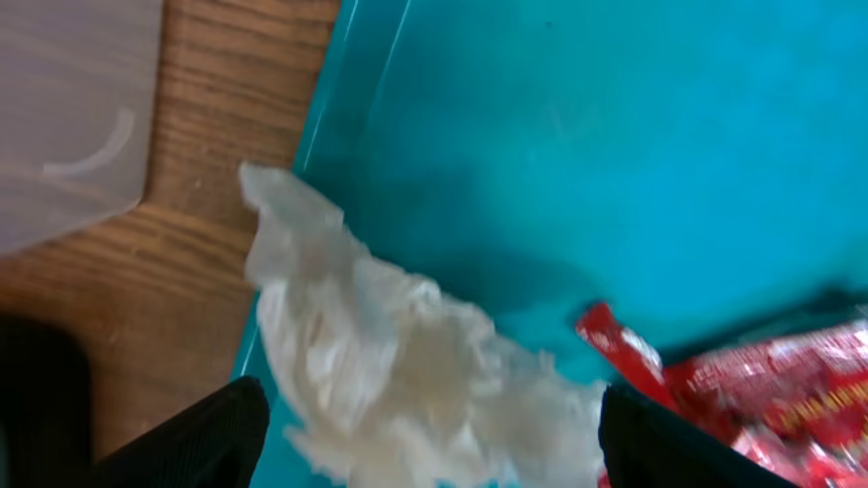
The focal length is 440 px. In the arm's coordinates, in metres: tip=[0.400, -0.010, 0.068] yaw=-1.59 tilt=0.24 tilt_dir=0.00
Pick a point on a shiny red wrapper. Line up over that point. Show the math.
Shiny red wrapper: pixel (773, 393)
Where the gripper would land: (434, 325)
Gap right in the image ≈ 0.128 m
Gap up in the image ≈ -0.035 m
Image right, in the arm's axes = (cos(yaw), sin(yaw)) = (cos(-1.59), sin(-1.59)) = (-0.019, -1.000)
Image up, in the arm's axes = (-sin(yaw), cos(yaw)) = (1.000, -0.019)
Move = gap right × image right + gap up × image up = 0.128 × (-0.019, -1.000) + (-0.035) × (1.000, -0.019) = (-0.037, -0.127) m
Target = tip + move = (0.400, -0.010) + (-0.037, -0.127) = (0.363, -0.137) m
Length of the move = √((-0.037)² + (-0.127)²) = 0.132 m
Lined up already (within 0.02 m)? 0.132 ≥ 0.02, so no
